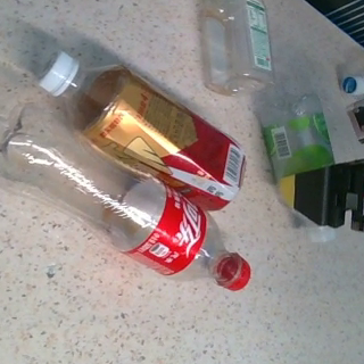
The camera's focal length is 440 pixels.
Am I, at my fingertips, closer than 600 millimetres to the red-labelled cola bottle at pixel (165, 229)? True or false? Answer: True
